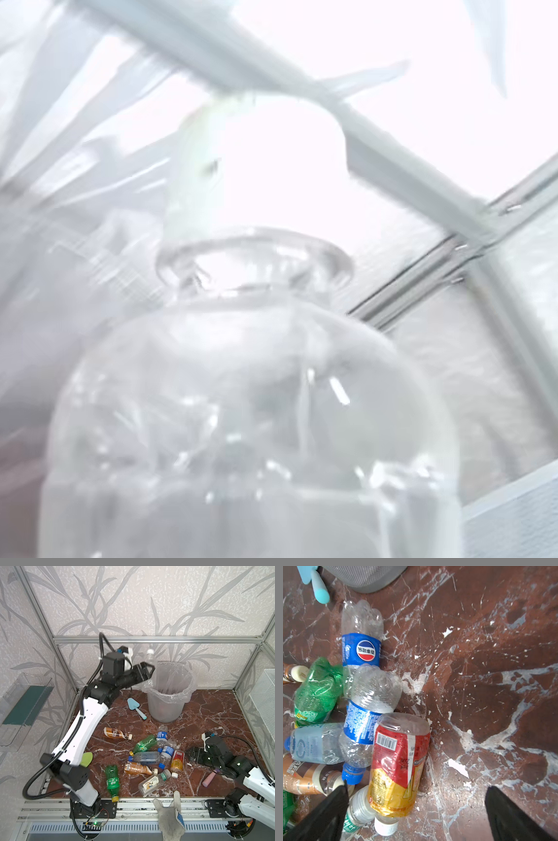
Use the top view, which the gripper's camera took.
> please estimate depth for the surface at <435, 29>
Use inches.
21.6in
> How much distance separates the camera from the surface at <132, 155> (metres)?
0.517m
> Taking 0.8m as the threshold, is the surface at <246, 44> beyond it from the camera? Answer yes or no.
no
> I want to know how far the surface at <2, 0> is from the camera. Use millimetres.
387mm
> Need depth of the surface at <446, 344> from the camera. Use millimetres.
806mm
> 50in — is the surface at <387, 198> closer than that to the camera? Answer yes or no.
yes
